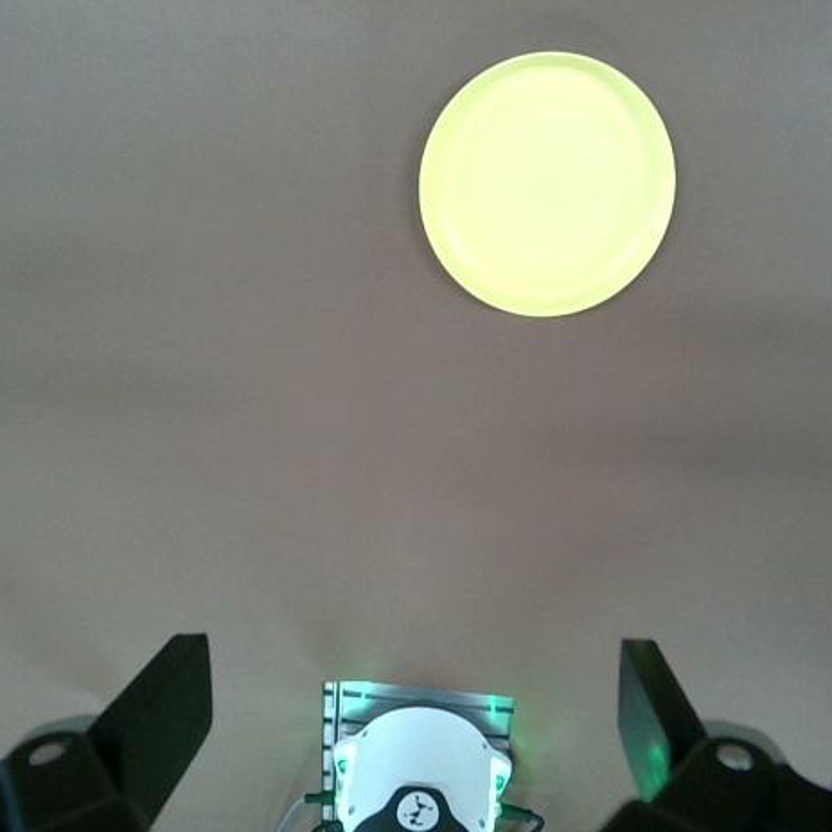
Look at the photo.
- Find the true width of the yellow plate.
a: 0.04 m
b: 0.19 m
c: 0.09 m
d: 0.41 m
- b
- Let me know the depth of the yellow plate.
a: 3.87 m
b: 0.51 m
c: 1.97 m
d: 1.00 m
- b
